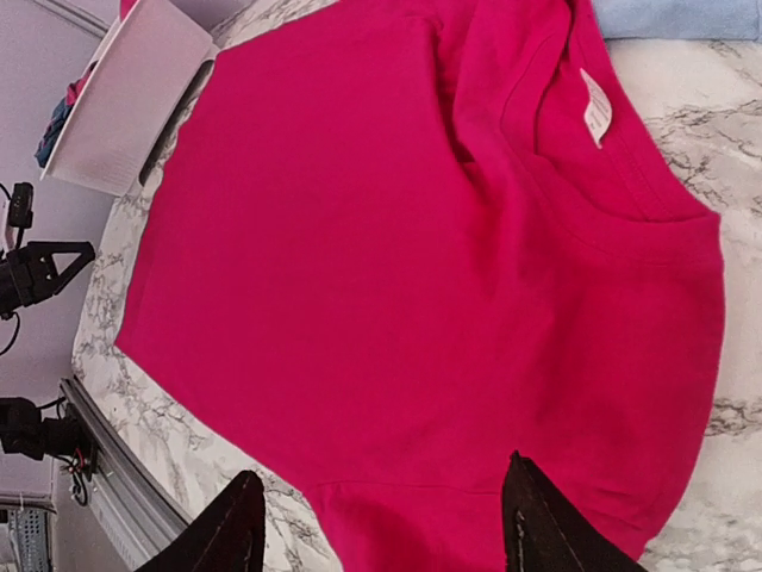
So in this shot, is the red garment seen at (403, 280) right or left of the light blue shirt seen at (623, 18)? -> left
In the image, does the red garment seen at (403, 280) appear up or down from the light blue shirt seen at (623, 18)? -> down
